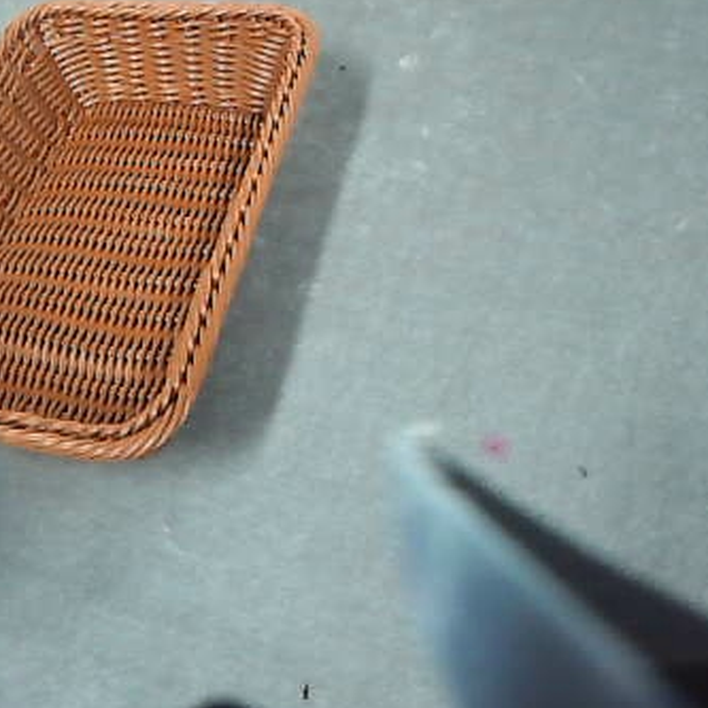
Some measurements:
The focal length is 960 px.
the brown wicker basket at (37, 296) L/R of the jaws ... left
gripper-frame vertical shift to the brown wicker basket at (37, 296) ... down by 123 millimetres
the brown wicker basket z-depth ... 507 millimetres
